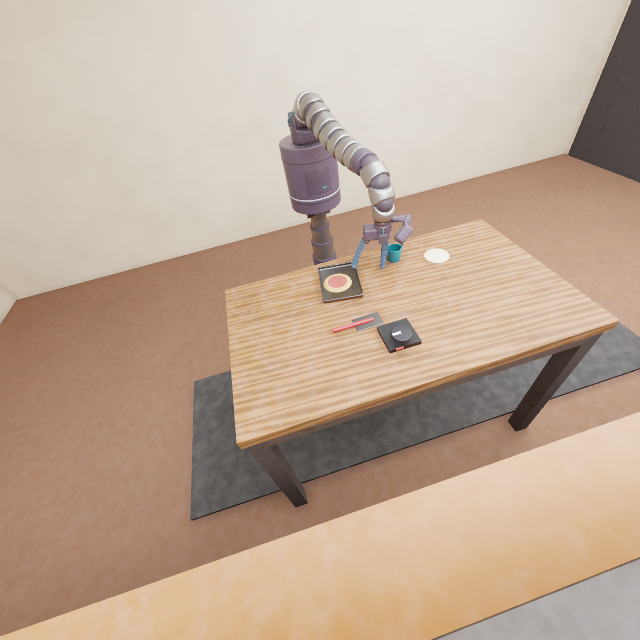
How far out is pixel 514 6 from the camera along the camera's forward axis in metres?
2.444

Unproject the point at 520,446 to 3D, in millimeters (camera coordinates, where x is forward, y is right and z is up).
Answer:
(1489, 968, -611)

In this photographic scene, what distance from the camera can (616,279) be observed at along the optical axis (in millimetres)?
2121

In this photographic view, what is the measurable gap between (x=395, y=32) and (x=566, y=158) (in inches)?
95.42

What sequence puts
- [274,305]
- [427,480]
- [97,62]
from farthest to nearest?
[97,62] → [427,480] → [274,305]

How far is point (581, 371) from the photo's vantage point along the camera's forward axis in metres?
1.678

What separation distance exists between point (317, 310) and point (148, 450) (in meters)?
1.356

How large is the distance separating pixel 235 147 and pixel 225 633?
9.627 ft

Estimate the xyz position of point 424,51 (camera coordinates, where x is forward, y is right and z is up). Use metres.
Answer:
(2.492, 0.845, 2.170)

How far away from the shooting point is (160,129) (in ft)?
7.848

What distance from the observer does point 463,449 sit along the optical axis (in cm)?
151.5

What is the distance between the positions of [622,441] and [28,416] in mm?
2918

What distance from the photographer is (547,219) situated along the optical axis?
269.6 cm

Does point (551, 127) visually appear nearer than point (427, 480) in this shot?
No

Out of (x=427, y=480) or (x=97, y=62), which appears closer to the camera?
(x=427, y=480)

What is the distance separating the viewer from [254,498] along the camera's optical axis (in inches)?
58.10

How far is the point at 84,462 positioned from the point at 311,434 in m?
1.307

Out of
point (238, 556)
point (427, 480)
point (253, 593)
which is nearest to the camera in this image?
point (253, 593)

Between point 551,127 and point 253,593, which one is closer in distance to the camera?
point 253,593

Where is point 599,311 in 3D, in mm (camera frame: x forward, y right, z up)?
(993, 900, 27)

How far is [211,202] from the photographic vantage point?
2.860 meters

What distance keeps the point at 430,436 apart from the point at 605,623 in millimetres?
1349

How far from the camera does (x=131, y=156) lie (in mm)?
2462
